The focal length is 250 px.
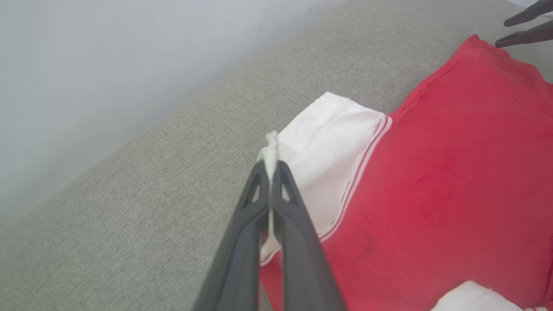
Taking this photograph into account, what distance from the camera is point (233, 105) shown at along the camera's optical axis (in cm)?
32.8

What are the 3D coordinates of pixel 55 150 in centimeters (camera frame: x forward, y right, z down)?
(39.7, -35.4, -0.8)

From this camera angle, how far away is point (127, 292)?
0.694 ft

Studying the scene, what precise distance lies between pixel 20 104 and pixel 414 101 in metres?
0.518

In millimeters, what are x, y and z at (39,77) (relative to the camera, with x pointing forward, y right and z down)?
(328, -320, -106)

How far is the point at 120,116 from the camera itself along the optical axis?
437 mm

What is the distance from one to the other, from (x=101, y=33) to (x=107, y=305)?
0.347 meters

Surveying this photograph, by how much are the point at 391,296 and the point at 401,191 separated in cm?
9.3

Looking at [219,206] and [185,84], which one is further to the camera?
[185,84]

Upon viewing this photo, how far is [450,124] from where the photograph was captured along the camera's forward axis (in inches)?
10.91

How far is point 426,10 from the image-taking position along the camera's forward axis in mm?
416

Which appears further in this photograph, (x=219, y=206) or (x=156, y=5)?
(x=156, y=5)

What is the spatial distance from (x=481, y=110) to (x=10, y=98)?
1.964 feet

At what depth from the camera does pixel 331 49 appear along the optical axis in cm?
37.3

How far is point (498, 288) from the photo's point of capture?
19.7 centimetres

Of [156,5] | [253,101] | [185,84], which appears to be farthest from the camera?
[185,84]

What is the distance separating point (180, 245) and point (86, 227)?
10.8 centimetres

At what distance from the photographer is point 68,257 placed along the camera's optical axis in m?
0.235

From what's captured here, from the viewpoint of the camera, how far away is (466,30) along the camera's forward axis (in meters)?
0.377

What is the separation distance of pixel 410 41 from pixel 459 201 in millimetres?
256

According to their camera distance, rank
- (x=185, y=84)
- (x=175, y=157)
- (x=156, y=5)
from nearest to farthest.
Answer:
(x=175, y=157) < (x=156, y=5) < (x=185, y=84)

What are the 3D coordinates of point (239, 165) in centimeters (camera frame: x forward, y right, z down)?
(26.9, -3.9, 1.1)
